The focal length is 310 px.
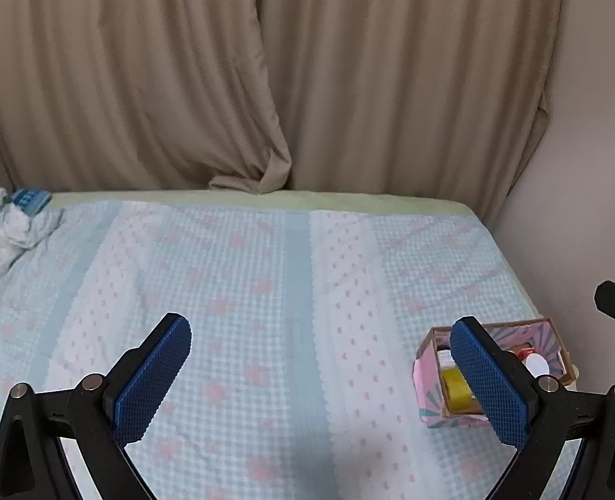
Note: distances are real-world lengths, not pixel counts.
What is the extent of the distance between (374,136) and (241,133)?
0.411 metres

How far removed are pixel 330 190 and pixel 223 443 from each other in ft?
2.738

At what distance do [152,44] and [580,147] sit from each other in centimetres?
126.3

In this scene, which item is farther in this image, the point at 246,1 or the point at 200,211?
the point at 200,211

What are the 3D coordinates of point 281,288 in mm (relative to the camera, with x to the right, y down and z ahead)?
(-59, 87, 691)

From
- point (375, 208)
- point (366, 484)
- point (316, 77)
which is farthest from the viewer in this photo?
point (375, 208)

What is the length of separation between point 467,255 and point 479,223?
7.47 inches

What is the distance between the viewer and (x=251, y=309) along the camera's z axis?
643mm

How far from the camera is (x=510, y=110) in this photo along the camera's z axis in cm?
81.7

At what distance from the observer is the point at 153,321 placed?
1.935 feet

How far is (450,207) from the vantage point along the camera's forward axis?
38.89 inches

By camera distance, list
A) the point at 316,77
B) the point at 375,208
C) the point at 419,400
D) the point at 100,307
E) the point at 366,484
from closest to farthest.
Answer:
the point at 366,484 → the point at 419,400 → the point at 100,307 → the point at 316,77 → the point at 375,208

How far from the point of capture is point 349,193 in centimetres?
100.0

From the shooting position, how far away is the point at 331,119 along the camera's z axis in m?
0.860

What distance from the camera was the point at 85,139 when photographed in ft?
2.544

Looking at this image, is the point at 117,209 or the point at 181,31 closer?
the point at 181,31

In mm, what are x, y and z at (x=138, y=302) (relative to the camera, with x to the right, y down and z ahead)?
(-382, 123, 617)

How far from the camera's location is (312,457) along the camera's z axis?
43.4 cm

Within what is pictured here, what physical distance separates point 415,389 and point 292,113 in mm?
784

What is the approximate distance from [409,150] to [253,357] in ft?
2.668

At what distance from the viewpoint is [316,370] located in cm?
55.6

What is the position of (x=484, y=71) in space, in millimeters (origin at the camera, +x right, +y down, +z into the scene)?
(573, -576, 761)
